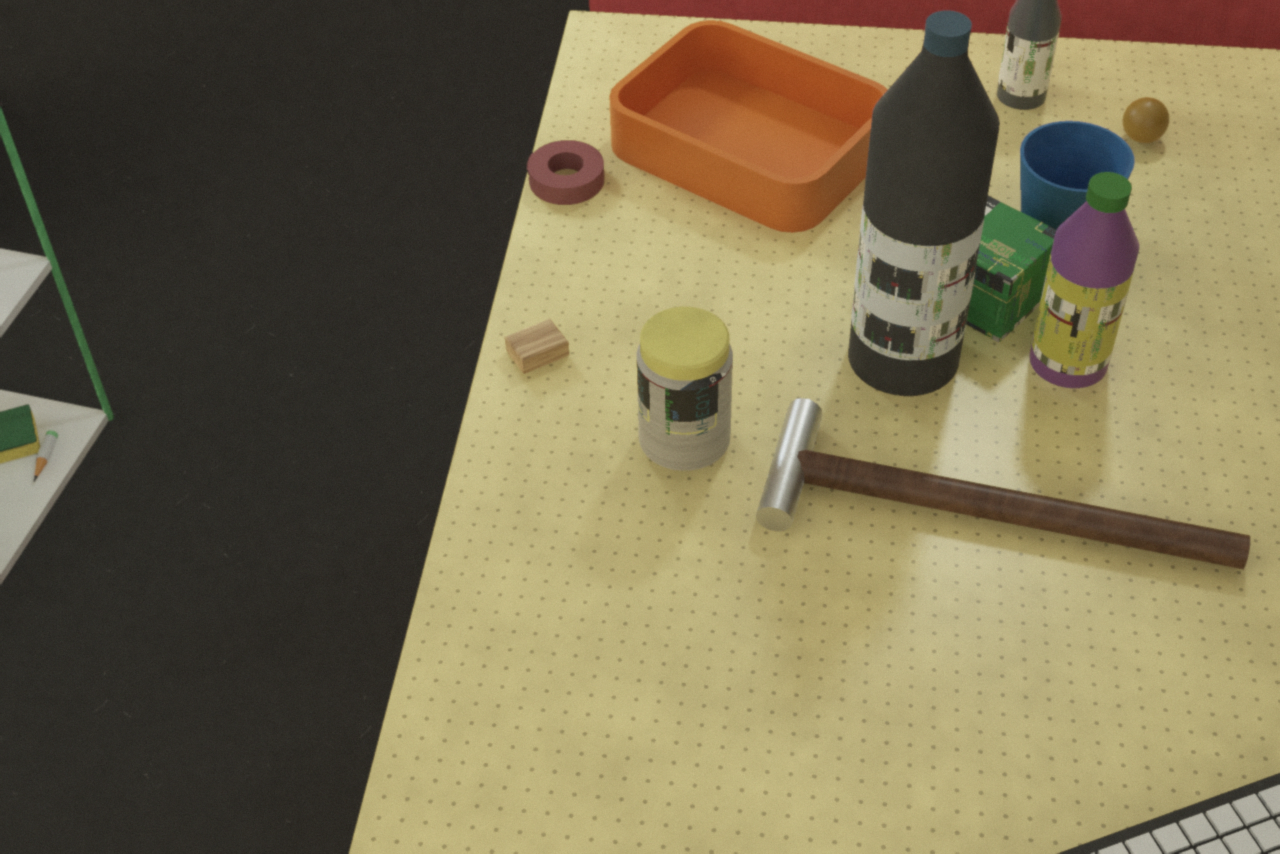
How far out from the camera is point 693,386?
1199 mm

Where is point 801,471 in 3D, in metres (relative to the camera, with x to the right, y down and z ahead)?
(0.118, 0.033, 1.240)

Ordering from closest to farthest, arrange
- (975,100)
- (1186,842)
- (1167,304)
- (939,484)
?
(1186,842), (975,100), (939,484), (1167,304)

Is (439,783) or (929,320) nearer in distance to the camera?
(439,783)

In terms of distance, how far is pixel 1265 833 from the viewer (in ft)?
3.416

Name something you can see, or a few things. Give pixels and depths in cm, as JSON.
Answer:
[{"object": "block", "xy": [537, 346], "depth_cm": 133.7}, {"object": "bottle", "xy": [922, 216], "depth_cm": 118.4}]

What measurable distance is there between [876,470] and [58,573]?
4.545 ft

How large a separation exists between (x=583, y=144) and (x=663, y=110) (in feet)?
0.329

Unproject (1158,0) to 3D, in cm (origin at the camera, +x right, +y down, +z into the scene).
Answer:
(54.7, -45.0, 178.9)

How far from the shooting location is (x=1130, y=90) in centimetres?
157.5

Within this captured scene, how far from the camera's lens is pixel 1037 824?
1.067 metres

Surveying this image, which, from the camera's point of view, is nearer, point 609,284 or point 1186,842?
point 1186,842

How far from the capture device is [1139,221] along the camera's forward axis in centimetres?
145.1

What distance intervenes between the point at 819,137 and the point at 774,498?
44.9 cm

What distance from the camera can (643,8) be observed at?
73.81 inches

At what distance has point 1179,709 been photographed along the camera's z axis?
3.681ft

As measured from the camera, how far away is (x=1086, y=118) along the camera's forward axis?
1548 mm

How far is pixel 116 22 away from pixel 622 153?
1.902m
